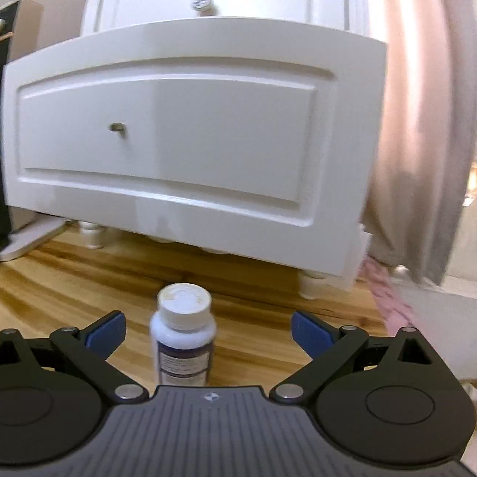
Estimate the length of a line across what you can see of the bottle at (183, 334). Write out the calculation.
True size ≈ 5.2 cm
Edges: (150, 334), (215, 334)
Size in the image = 215 − 150 = 65 px
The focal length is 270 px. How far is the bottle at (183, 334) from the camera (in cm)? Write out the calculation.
Depth = focal length × true size / size in the image = 270 × 5.2 / 65 = 21.6 cm
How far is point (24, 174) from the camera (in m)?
0.254
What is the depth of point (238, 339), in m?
0.331
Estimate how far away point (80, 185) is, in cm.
23.2
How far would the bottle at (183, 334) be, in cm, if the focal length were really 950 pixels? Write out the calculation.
Depth = focal length × true size / size in the image = 950 × 5.2 / 65 = 76.0 cm
